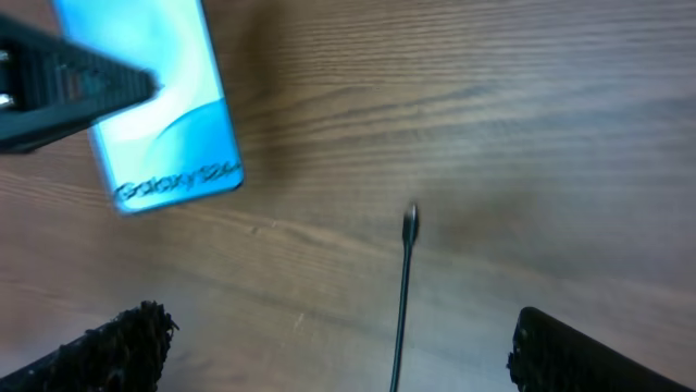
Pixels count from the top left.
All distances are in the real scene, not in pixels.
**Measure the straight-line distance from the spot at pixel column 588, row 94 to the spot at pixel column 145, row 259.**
roughly 45 cm

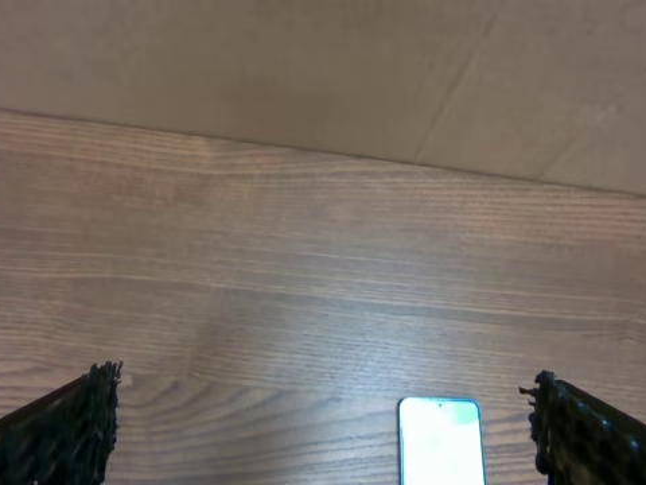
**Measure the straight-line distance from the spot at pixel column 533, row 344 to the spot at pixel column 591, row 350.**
roughly 6 cm

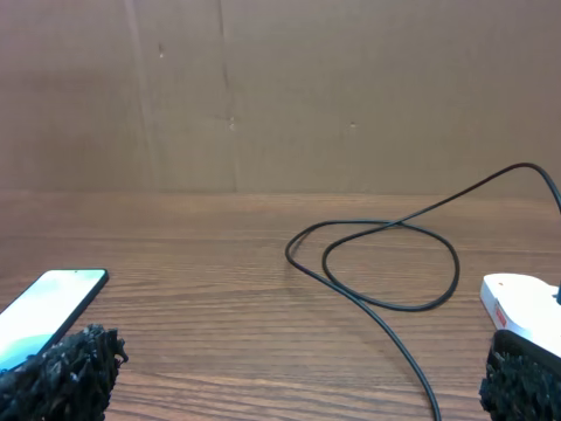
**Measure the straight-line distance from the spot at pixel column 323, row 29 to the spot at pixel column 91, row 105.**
roughly 39 cm

